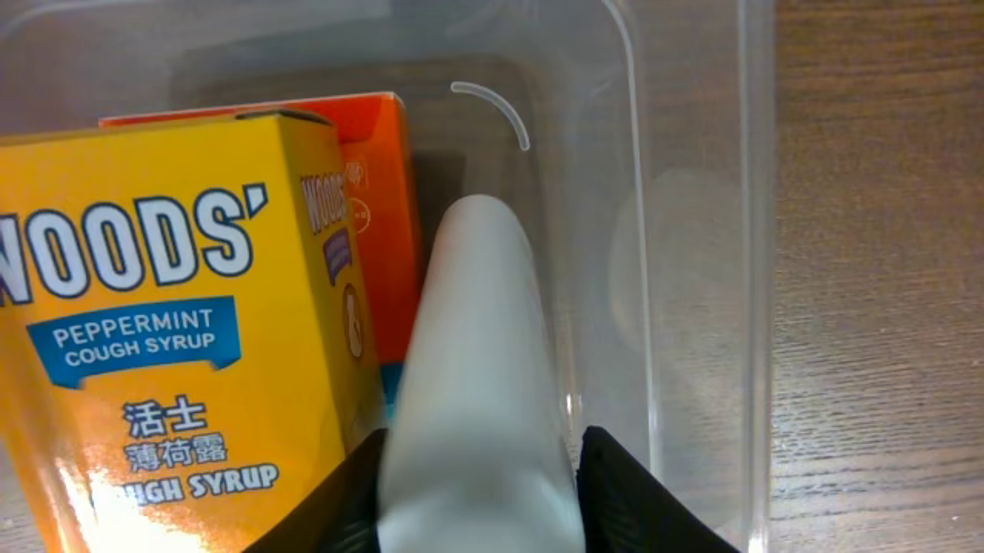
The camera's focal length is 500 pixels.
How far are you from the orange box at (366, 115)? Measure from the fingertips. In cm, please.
8.2 centimeters.

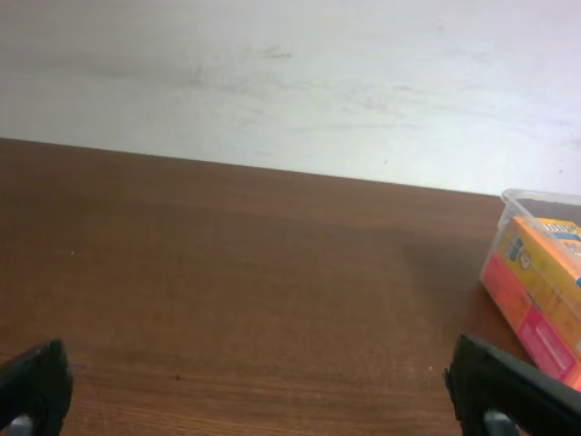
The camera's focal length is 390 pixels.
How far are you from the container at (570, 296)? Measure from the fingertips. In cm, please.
31.0 centimeters.

